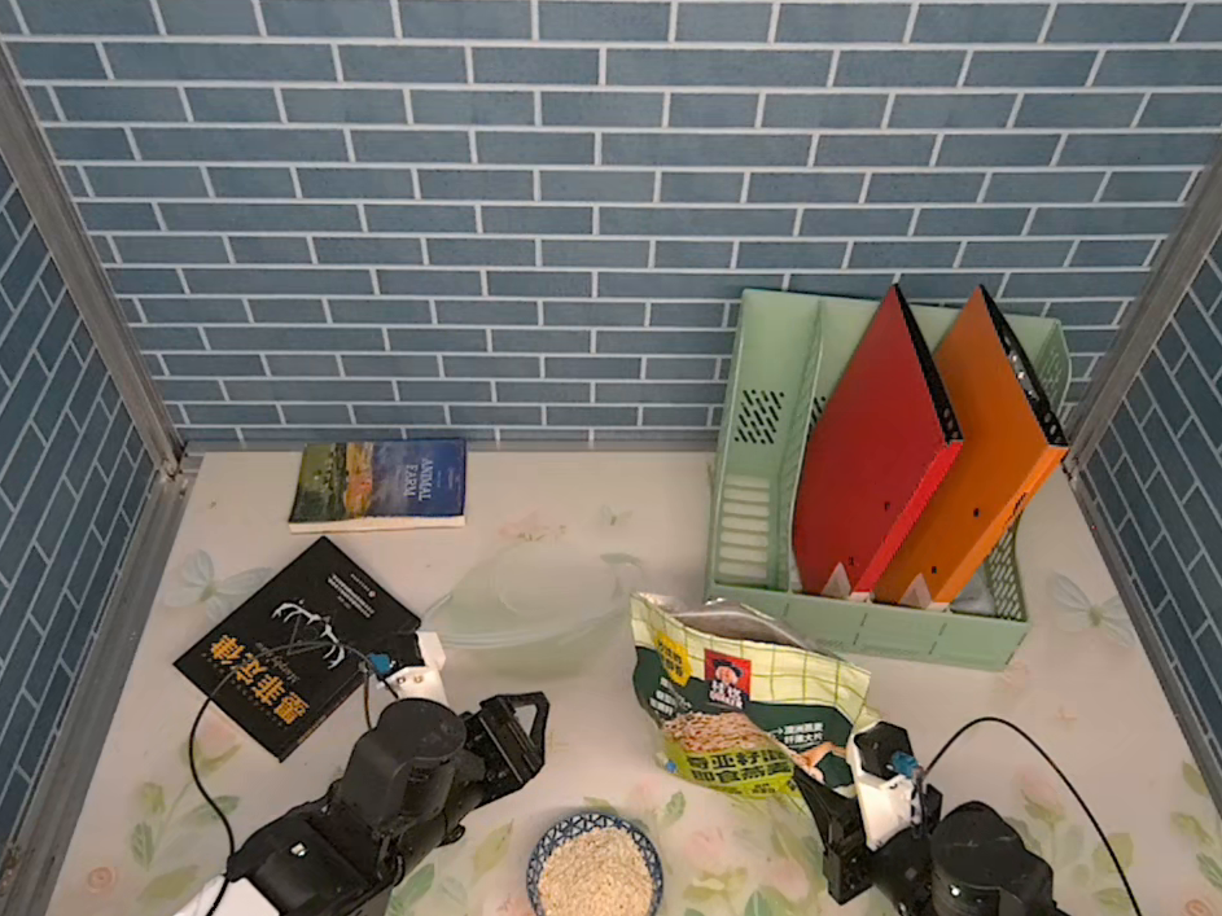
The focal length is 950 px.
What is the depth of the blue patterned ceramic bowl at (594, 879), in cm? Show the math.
Opposite edges: (528, 879), (661, 879)
Actual span ≈ 11.7 cm
Apparent span = 661 - 528 = 133 px
Distance from the camera = focal length × actual span / apparent span = 950 × 11.7 / 133 = 83.6 cm
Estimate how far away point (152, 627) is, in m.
1.059
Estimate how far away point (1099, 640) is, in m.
1.062
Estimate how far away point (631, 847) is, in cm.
84.9
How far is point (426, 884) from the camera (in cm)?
87.3
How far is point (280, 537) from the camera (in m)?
1.139
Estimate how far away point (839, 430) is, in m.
1.071
